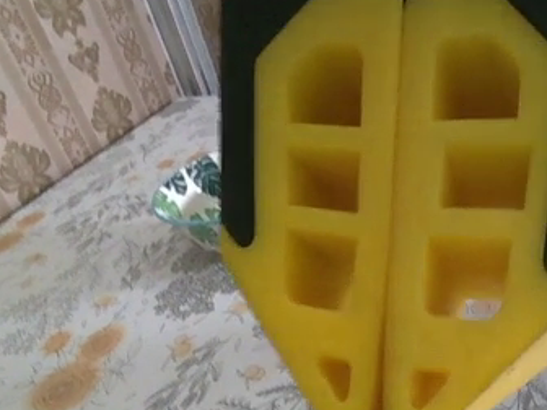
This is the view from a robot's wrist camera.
Compute the depth of pixel (90, 56) in camera coordinates.
[A] 262.9cm
[B] 145.0cm
[C] 80.0cm
-> [C]
What's the z-distance of pixel (168, 199) from the camera?
[A] 50.5cm
[B] 25.9cm
-> [A]
How do pixel (153, 187) and pixel (344, 331) compare, which is closer to the camera?
[A] pixel (344, 331)
[B] pixel (153, 187)
-> [A]
Could you estimate how far pixel (498, 114) is from the camera?
[A] 8.4cm
[B] 16.5cm
[C] 32.7cm
-> [A]
what is distance between pixel (111, 360) and pixel (70, 389)
[A] 0.7cm
[B] 3.0cm
[C] 1.4cm
-> [B]
Could you estimate how far pixel (111, 360) is from the camera?
[A] 19.4cm
[B] 93.7cm
[C] 42.7cm
[D] 205.9cm
-> [C]
